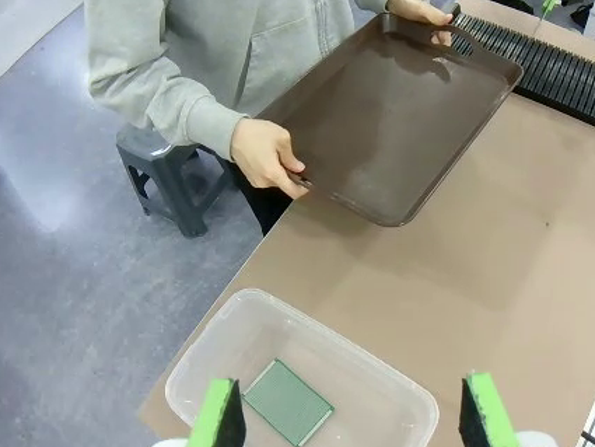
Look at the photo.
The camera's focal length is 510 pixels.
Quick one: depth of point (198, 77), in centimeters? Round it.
83 centimeters
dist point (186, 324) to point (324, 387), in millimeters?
1144 millimeters
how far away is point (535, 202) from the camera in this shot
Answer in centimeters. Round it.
82 centimeters
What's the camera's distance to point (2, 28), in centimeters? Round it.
317 centimeters
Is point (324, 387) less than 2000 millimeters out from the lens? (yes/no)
yes
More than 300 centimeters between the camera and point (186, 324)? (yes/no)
no
